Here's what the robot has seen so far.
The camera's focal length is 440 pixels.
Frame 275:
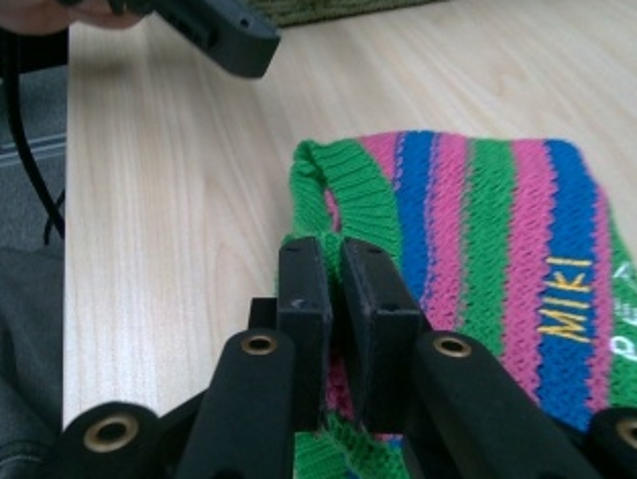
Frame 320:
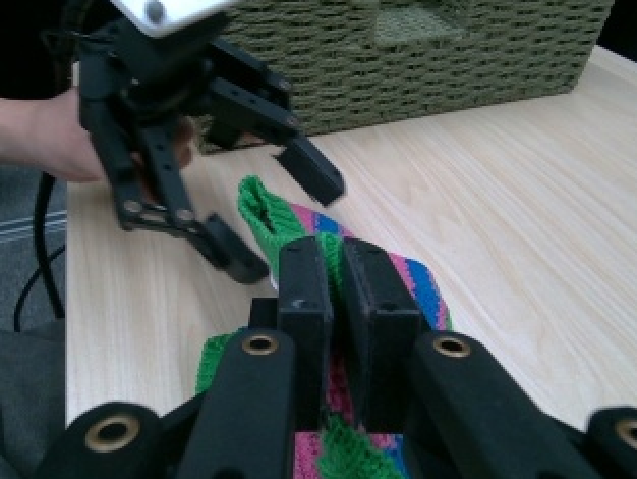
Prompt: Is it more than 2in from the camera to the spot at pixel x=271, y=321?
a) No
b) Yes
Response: b

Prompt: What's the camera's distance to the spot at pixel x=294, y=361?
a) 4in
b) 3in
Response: b

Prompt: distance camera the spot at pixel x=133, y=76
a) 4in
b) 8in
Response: b

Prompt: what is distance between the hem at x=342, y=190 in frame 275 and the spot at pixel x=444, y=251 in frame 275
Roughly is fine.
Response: 2in.

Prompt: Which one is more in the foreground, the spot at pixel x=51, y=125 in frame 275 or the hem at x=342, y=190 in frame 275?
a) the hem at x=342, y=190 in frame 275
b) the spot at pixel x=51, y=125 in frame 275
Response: a

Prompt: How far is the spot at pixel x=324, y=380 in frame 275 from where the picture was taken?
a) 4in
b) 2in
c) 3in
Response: c

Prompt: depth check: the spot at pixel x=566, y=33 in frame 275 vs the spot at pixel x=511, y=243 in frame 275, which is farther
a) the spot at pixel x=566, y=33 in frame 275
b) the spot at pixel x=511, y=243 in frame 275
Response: a

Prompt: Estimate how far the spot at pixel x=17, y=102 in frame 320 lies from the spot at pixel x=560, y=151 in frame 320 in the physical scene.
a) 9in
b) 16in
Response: b

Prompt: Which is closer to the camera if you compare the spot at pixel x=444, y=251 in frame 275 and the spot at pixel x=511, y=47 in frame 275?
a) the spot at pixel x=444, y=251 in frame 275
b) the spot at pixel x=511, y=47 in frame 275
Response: a

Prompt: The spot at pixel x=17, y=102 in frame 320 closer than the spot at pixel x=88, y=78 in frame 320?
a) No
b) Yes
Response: a

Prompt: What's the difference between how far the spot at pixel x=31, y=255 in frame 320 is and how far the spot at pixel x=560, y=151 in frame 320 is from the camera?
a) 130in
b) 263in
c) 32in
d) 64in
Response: c

